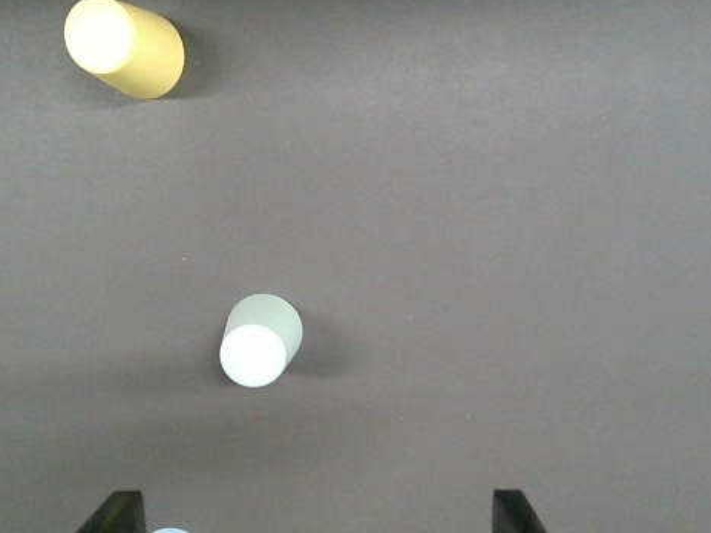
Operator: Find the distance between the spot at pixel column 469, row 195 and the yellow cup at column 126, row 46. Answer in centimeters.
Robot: 32.3 centimeters
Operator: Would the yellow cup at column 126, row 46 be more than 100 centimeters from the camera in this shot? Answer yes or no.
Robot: no
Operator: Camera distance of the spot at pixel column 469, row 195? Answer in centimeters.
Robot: 57.4 centimeters
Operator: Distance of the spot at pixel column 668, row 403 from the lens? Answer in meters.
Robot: 0.610 meters
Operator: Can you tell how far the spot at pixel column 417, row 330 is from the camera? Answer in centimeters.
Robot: 59.3 centimeters
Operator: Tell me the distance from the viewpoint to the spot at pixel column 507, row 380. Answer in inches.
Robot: 23.7 inches
